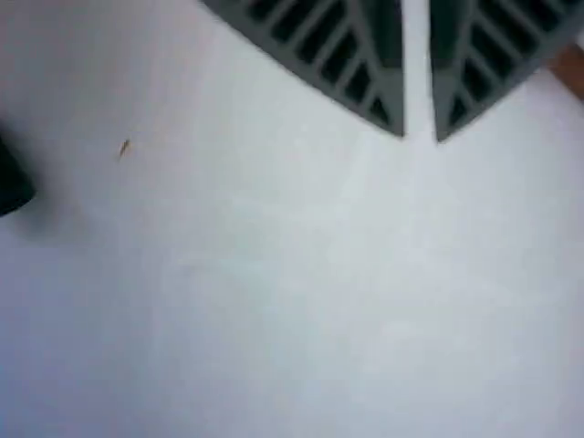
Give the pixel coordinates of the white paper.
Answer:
(275, 292)

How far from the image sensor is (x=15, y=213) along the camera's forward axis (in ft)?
0.749
